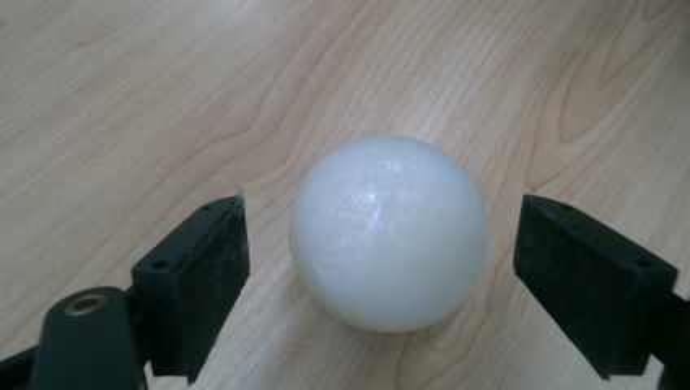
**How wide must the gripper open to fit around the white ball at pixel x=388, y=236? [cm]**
About 6.3 centimeters.

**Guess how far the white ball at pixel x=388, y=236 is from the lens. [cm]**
Estimated at 10.5 centimeters.

